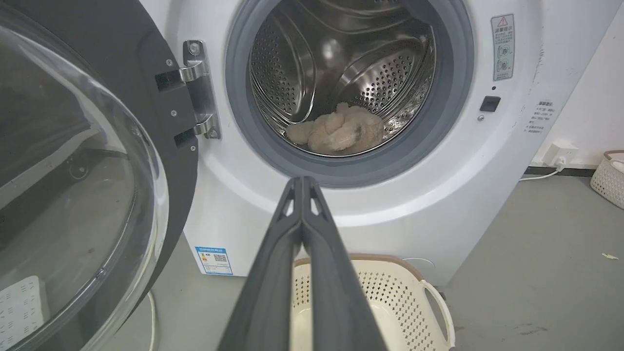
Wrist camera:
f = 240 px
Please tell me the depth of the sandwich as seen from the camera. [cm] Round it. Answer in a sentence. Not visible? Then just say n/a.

n/a

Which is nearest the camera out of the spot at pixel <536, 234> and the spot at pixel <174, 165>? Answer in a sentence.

Of the spot at pixel <536, 234> and the spot at pixel <174, 165>, the one in front from the camera's view is the spot at pixel <174, 165>.

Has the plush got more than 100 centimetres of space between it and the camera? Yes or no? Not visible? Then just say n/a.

No

